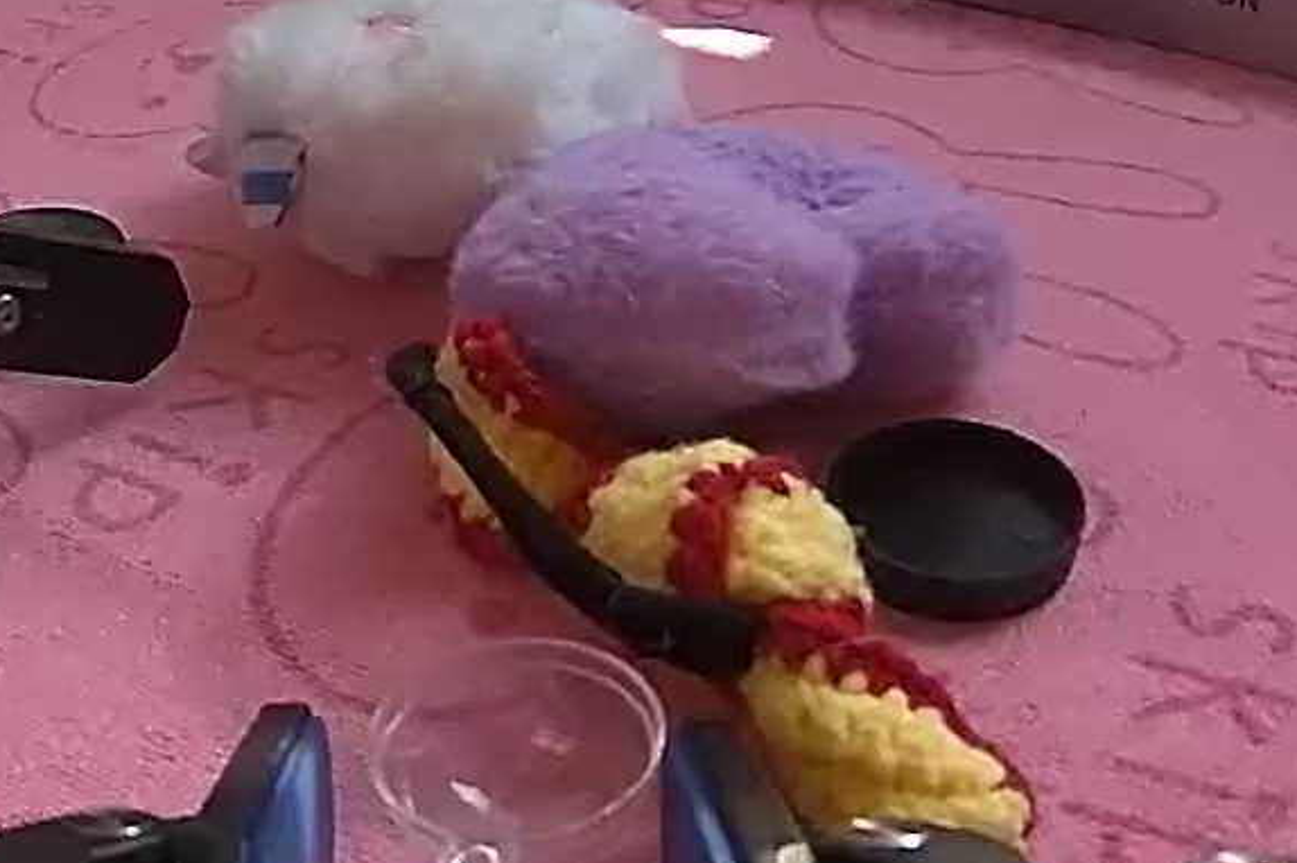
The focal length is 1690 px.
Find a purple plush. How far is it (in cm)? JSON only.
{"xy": [694, 281], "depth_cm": 19.8}
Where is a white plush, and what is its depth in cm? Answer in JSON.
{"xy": [419, 86], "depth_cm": 23.8}
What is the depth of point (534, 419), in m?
0.197
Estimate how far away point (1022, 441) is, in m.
0.213
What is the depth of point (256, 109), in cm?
25.0
